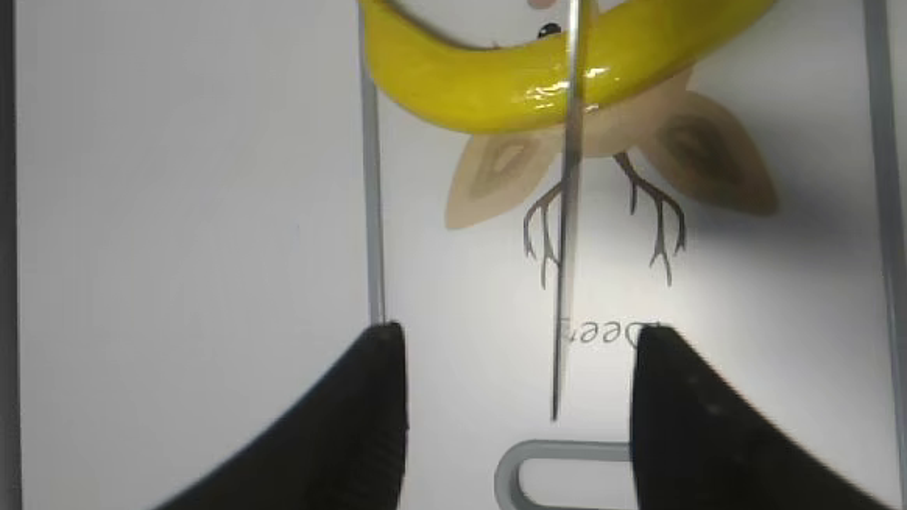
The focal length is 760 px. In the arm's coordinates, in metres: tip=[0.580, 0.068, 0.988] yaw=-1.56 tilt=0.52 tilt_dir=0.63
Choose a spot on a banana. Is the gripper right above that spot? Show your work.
Banana: at (465, 89)
Going straight down, the gripper lands at: (667, 287)
Error right in the picture ≈ -0.075 m
Error up in the picture ≈ 0.079 m
Picture right, in the arm's axes = (cos(yaw), sin(yaw)) = (cos(-1.56), sin(-1.56)) = (0.011, -1.000)
Picture up, in the arm's axes = (-sin(yaw), cos(yaw)) = (1.000, 0.011)
Move = error right * picture right + error up * picture up = -0.075 * (0.011, -1.000) + 0.079 * (1.000, 0.011) = (0.078, 0.076) m
Target = tip + move = (0.580, 0.068) + (0.078, 0.076) = (0.658, 0.144) m
Length of the move = sqrt(0.078^2 + 0.076^2) = 0.109 m
Lined up (within 0.02 m)? 0.109 >= 0.02, so no
